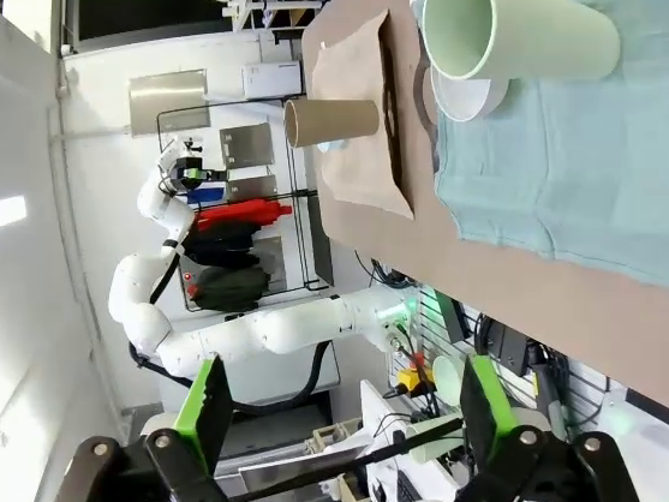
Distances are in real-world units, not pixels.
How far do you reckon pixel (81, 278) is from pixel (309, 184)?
approximately 2.60 m
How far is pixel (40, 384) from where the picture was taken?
approximately 2.88 m
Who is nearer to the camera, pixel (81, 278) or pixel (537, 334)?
pixel (537, 334)
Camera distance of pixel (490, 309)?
approximately 0.56 m
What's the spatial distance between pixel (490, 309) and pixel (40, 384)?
approximately 3.65 m
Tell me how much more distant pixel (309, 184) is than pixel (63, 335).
approximately 1.12 m
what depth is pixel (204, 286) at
approximately 4.26 m
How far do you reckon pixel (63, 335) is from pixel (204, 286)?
approximately 1.51 m
